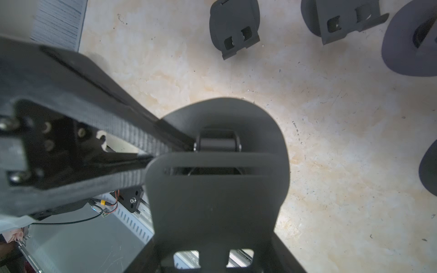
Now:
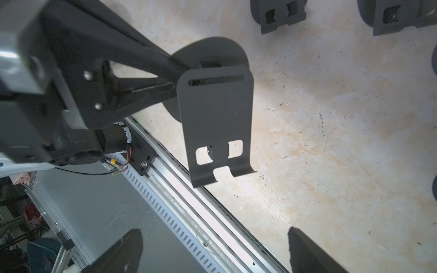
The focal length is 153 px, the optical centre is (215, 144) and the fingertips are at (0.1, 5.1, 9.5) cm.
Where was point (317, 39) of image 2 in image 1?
[275, 55]
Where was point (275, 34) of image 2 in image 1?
[237, 57]
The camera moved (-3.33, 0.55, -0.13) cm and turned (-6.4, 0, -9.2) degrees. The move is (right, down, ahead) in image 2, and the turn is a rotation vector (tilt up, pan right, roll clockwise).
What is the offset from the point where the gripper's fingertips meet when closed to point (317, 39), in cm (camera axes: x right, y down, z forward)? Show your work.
Match in image 1: (275, 55)
Lens distortion: small
Corrected for the turn = (275, 55) rotated by (6.4, 0, 9.2) degrees = (295, 42)
Shift in x = 295 - 317 = -22 px
Pixels from centre = 295 - 215 = 80 px
Depth = (focal length × move right - pixels from centre × move ahead) / shift = (153 × (-3.33) - 80 × (-0.13)) / (-22) = (-509.49 - (-10.4)) / (-22) = -499.09 / (-22) = 22.7 cm
Right of the camera ≈ 15.2 cm
Down from the camera ≈ -14.5 cm
From the fingertips = (right, down, depth) - fingertips = (15.2, -14.5, 22.7) - (0.1, 5.1, 9.5) = (15.1, -19.6, 13.2) cm
Between the fingers? no
